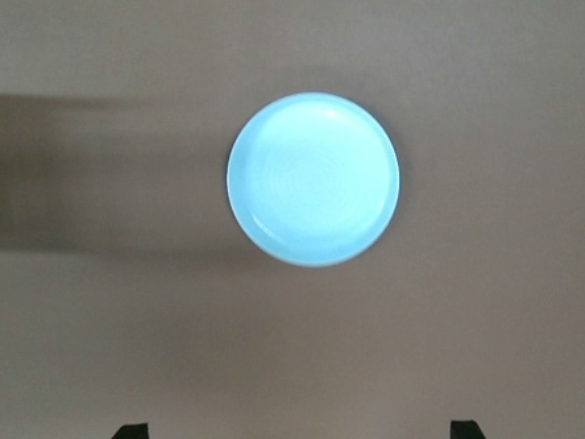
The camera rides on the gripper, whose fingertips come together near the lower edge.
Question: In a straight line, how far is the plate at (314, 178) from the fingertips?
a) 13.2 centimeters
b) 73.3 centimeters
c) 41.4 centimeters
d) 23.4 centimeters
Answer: c)

